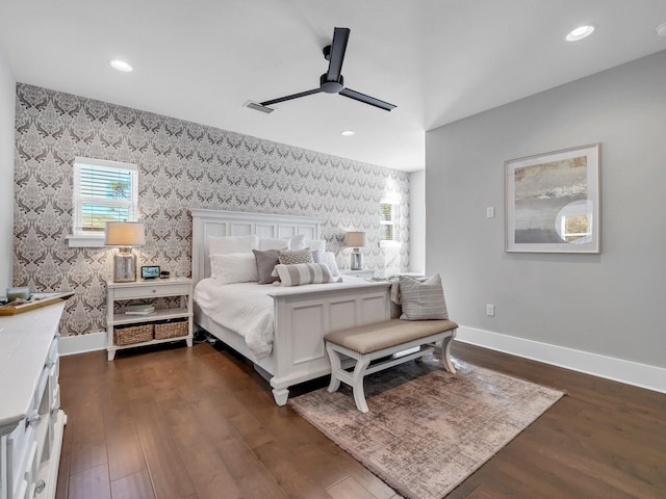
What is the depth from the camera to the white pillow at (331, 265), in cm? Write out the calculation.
Edge pixels: (325, 251), (333, 277)
Actual span parallel to the image plane ≈ 34.6 cm
Span in pixels = sqrt((333 - 325)^2 + (277 - 251)^2) = 27 px
Focal length ≈ 330 px
Distance from the camera = focal length * actual span / span in pixels = 330 * 34.6 / 27 = 422.9 cm
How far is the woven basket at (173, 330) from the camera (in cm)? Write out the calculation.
Edge pixels: (154, 331), (188, 327)
Actual span parallel to the image plane ≈ 36.9 cm
Span in pixels = sqrt((188 - 154)^2 + (331 - 327)^2) = 34 px
Distance from the camera = focal length * actual span / span in pixels = 330 * 36.9 / 34 = 358.1 cm
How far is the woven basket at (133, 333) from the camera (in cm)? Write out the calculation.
Edge pixels: (113, 337), (153, 333)
Actual span parallel to the image plane ≈ 39.9 cm
Span in pixels = sqrt((153 - 113)^2 + (337 - 333)^2) = 40 px
Distance from the camera = focal length * actual span / span in pixels = 330 * 39.9 / 40 = 329.2 cm
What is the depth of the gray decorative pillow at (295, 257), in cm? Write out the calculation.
Edge pixels: (278, 258), (312, 255)
Actual span parallel to the image plane ≈ 37.3 cm
Span in pixels = sqrt((312 - 278)^2 + (258 - 255)^2) = 34 px
Distance from the camera = focal length * actual span / span in pixels = 330 * 37.3 / 34 = 362.0 cm
